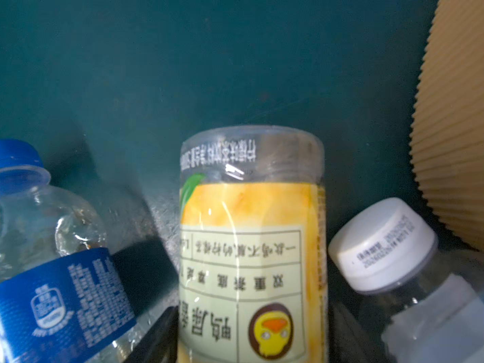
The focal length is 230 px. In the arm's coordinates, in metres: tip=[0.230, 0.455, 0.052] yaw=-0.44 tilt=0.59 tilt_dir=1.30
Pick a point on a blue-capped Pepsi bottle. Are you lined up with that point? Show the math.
Blue-capped Pepsi bottle: pixel (24, 264)
Spot straight below the gripper: (244, 316)
Gap right in the picture ≈ -0.092 m
Gap up in the picture ≈ 0.021 m
Picture right, in the arm's axes = (cos(yaw), sin(yaw)) = (cos(-0.44), sin(-0.44)) = (0.905, -0.426)
Picture up, in the arm's axes = (-sin(yaw), cos(yaw)) = (0.426, 0.905)
Move = gap right × picture right + gap up × picture up = -0.092 × (0.905, -0.426) + 0.021 × (0.426, 0.905) = (-0.074, 0.058) m
Goal = tip + move = (0.230, 0.455) + (-0.074, 0.058) = (0.156, 0.513) m
Distance to move = √((-0.074)² + 0.058²) = 0.094 m
Lined up (within 0.02 m)? 0.094 ≥ 0.02, so no
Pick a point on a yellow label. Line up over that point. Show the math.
Yellow label: pixel (250, 246)
Spot straight below the gripper: (244, 316)
Gap right in the picture ≈ 0.005 m
Gap up in the picture ≈ 0.030 m
Picture right, in the arm's axes = (cos(yaw), sin(yaw)) = (cos(-0.44), sin(-0.44)) = (0.905, -0.426)
Picture up, in the arm's axes = (-sin(yaw), cos(yaw)) = (0.426, 0.905)
Move = gap right × picture right + gap up × picture up = 0.005 × (0.905, -0.426) + 0.030 × (0.426, 0.905) = (0.017, 0.025) m
Goal = tip + move = (0.230, 0.455) + (0.017, 0.025) = (0.247, 0.480) m
Distance to move = √(0.017² + 0.025²) = 0.030 m
Lined up to begin with (within 0.02 m)? 0.030 ≥ 0.02, so no
